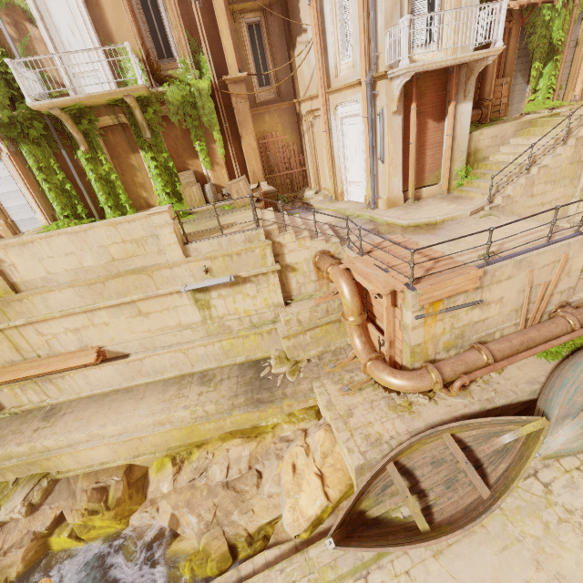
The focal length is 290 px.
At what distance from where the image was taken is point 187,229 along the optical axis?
10523mm

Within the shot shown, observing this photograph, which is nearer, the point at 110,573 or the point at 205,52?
the point at 110,573

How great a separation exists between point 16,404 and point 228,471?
8.25m

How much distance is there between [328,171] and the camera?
13.7 m

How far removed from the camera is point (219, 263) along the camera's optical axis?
9070mm

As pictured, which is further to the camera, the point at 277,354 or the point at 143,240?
the point at 277,354

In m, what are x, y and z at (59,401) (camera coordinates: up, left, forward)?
(-3.92, 8.28, 10.41)

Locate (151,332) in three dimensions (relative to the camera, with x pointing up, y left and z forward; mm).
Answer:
(-1419, 4786, 9977)

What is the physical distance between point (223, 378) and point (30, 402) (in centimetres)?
712

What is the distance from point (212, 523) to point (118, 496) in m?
3.18

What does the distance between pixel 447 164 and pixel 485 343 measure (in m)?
7.16

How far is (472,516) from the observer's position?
6.18 metres

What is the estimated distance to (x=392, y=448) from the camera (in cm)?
705

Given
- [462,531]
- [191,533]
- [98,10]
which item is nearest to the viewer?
[462,531]

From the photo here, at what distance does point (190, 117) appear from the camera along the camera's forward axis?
1171cm

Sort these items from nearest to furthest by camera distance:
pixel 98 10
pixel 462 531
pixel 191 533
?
pixel 462 531, pixel 191 533, pixel 98 10

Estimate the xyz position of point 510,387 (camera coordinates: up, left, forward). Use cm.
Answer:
(-261, -594, 790)

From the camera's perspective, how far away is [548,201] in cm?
1080

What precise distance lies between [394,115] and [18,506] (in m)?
17.5

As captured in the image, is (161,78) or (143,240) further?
(161,78)

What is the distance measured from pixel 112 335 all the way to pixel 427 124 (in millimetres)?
13688

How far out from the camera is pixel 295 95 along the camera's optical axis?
45.9 ft

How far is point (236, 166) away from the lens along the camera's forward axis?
13.4 meters
